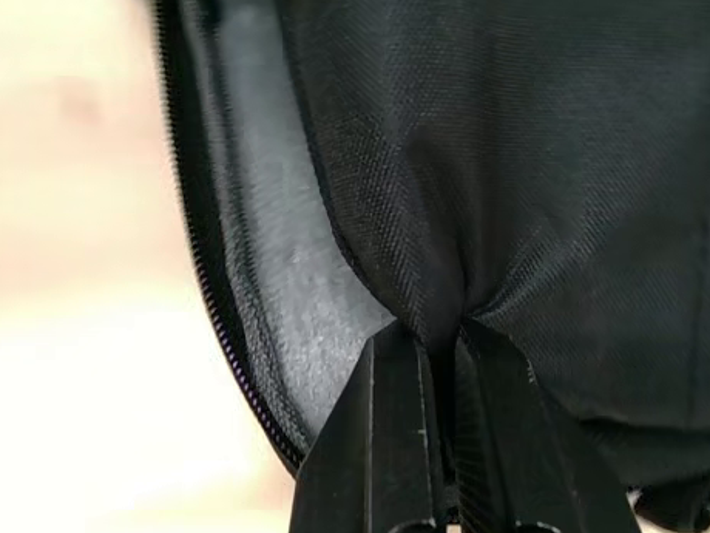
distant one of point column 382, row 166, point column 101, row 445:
point column 101, row 445
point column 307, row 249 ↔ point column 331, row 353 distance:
19 mm
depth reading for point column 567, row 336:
103 mm
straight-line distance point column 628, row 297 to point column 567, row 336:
15 mm
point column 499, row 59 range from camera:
106 mm
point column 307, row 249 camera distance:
110 mm
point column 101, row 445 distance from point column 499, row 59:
120 mm
